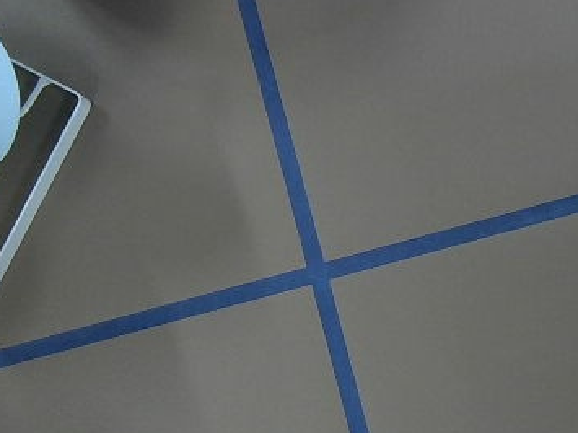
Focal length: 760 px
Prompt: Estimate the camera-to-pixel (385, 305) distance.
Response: about 41.2 centimetres

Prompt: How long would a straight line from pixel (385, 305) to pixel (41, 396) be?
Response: about 19.5 centimetres

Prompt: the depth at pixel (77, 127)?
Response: about 43.7 centimetres

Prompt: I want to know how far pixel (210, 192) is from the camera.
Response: about 42.9 centimetres

